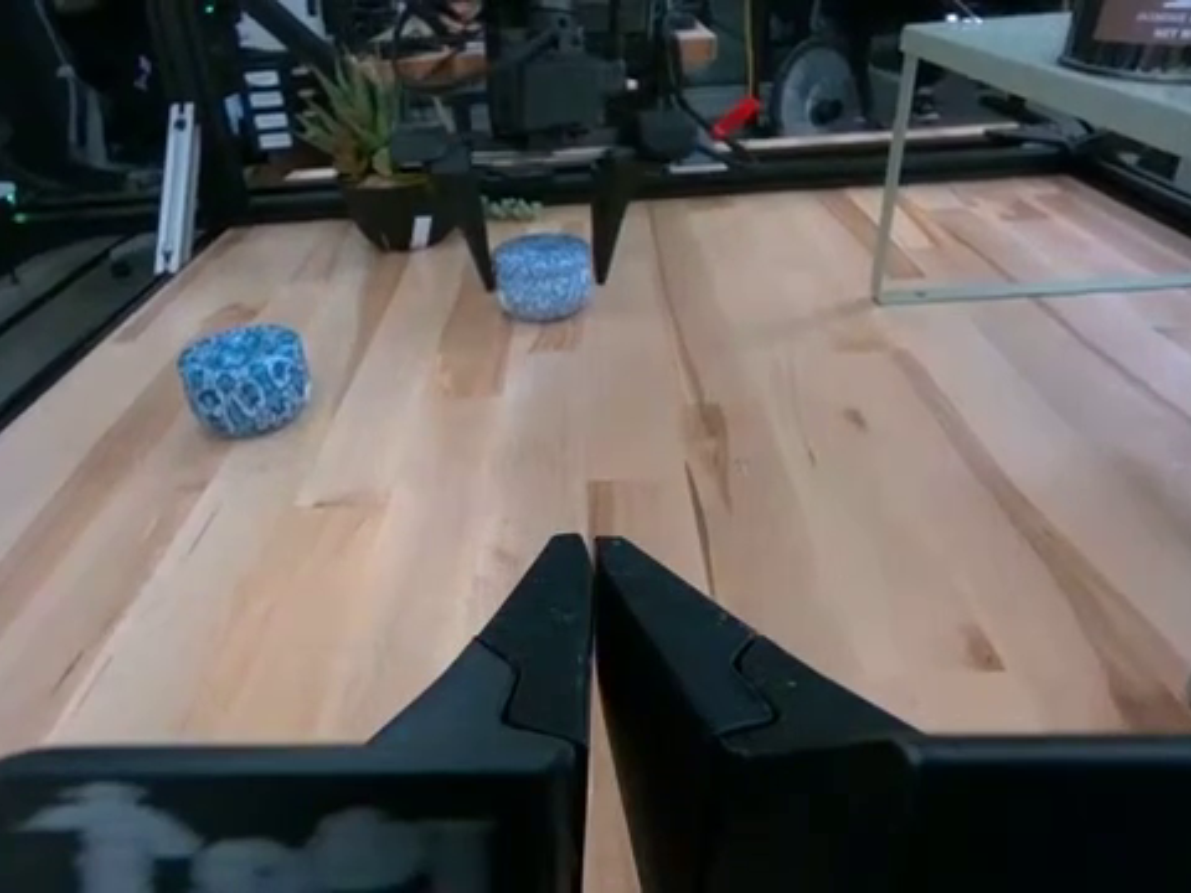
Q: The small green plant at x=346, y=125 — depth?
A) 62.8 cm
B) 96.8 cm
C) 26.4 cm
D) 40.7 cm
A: A)
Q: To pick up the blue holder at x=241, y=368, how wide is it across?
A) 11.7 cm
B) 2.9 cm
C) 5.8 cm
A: C)
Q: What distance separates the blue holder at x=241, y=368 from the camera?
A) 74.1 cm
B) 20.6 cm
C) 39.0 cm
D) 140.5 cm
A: C)
